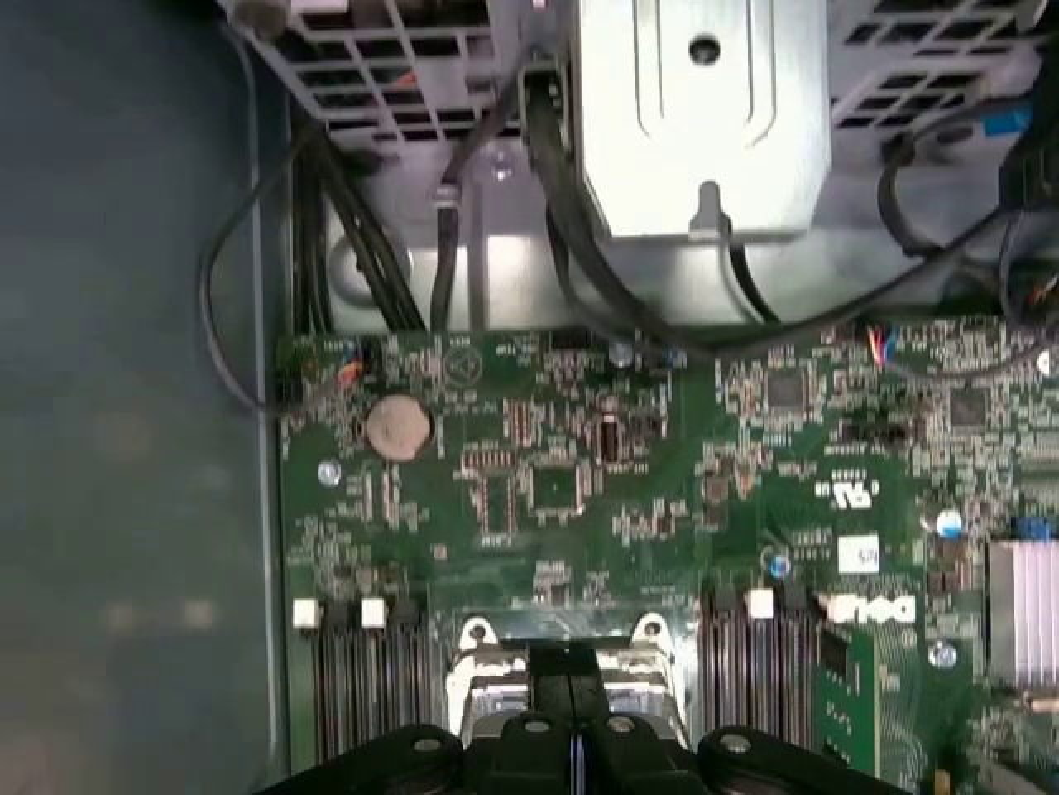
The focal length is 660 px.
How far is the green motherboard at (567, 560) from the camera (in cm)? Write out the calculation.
Actual size ≈ 22.5 cm
Endpoints: (285, 560), (987, 560)
Size in pixels = 987 - 285 = 702 px
Distance = focal length · actual size / size in pixels = 660 · 22.5 / 702 = 21.2 cm
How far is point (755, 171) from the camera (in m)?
0.126
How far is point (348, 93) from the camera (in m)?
0.179
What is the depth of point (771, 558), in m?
0.208
